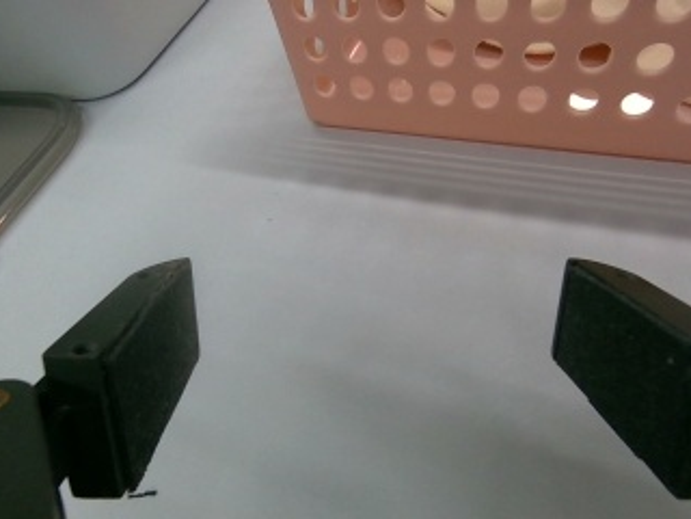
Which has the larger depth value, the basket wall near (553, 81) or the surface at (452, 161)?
the surface at (452, 161)
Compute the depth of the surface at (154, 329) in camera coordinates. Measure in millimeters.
77 millimeters
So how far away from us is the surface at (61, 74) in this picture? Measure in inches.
9.0 inches
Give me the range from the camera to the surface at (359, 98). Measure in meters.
0.177 meters
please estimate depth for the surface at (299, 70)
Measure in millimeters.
176 millimeters
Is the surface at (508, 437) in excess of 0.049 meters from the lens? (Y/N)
Y
